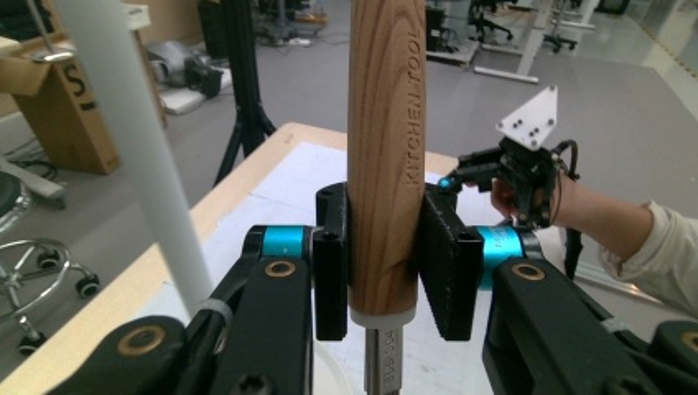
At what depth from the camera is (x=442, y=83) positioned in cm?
282.5

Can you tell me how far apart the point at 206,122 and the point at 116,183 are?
26.15 inches

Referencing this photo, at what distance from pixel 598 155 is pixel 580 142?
14.8cm

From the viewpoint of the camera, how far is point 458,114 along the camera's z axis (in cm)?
239.6

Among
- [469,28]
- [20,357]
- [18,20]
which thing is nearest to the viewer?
[20,357]

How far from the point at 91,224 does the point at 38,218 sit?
0.217 metres

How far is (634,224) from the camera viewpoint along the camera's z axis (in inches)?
16.87

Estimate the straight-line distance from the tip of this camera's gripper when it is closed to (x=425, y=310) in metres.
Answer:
0.380

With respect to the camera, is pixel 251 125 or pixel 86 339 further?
pixel 251 125

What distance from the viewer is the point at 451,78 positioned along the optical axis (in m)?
2.927

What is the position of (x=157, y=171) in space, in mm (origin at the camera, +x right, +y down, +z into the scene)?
(-80, -11, 149)

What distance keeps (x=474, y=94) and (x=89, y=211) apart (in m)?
2.505

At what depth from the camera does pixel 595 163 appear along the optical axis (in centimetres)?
203.8

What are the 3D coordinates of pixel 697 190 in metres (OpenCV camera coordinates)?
(1.851, -0.041, 1.891)

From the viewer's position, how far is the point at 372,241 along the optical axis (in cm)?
8.3

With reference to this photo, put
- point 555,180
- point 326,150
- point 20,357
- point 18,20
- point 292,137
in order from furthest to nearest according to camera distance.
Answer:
point 18,20 → point 20,357 → point 292,137 → point 326,150 → point 555,180

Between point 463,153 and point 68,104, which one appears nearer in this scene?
point 68,104

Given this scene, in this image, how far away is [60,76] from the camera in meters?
1.360

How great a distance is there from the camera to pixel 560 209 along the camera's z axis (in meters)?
0.413

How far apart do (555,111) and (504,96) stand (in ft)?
8.545

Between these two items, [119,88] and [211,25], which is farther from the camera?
[211,25]

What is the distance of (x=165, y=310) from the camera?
0.429 m

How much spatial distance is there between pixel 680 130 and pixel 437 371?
9.991 feet

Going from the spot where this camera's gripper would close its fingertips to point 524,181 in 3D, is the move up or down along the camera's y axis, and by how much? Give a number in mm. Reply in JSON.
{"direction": "up", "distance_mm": 25}

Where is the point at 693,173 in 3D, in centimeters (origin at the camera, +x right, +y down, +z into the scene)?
(195.4, -13.7, 201.4)

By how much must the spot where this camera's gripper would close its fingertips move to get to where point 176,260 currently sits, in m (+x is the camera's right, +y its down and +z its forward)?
(-0.097, 0.024, 0.066)

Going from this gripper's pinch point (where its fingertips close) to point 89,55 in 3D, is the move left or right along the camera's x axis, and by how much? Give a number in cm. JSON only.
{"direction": "left", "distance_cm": 9.7}
